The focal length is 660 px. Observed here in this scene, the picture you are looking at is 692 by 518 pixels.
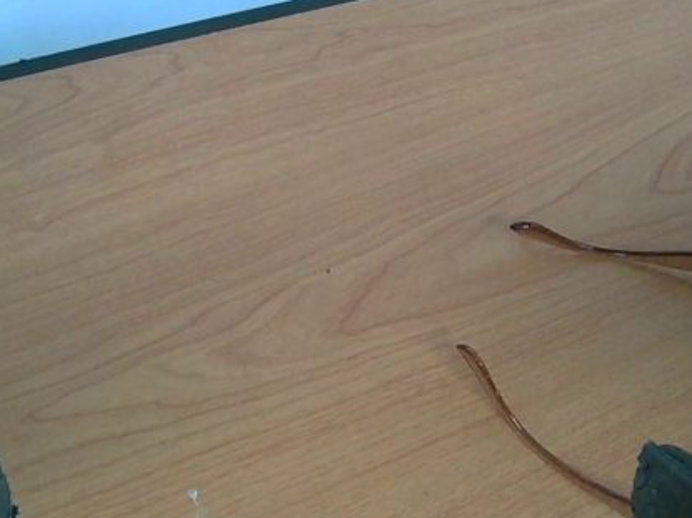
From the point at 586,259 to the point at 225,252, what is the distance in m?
0.181

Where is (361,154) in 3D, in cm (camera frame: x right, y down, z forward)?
(0.8, -5.7, 35.5)

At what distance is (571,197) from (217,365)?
8.18 inches

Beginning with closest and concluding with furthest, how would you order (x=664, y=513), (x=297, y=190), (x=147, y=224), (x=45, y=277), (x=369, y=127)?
(x=664, y=513)
(x=45, y=277)
(x=147, y=224)
(x=297, y=190)
(x=369, y=127)

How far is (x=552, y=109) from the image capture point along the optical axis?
39.1 cm

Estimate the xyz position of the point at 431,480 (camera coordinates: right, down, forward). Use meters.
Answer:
(0.034, 0.090, 0.268)

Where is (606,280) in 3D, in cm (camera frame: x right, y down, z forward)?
(12.9, 1.1, 33.1)

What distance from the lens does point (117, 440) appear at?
259 millimetres

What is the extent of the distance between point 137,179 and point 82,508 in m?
0.161

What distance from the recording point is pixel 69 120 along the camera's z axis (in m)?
0.342

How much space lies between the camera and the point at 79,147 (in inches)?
13.13

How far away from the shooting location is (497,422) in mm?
285

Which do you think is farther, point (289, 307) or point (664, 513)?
point (289, 307)

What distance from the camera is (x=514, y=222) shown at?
1.127 ft

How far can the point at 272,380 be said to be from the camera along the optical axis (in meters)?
0.281

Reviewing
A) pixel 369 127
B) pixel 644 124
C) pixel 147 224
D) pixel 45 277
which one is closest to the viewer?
pixel 45 277

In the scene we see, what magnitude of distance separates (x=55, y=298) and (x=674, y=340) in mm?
289

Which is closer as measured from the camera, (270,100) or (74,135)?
(74,135)

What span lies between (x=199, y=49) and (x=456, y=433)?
0.855 ft

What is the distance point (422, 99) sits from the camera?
0.382 metres

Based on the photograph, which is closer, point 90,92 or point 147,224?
point 147,224

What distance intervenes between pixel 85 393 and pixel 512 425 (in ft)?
0.595

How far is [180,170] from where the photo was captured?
33.4 centimetres
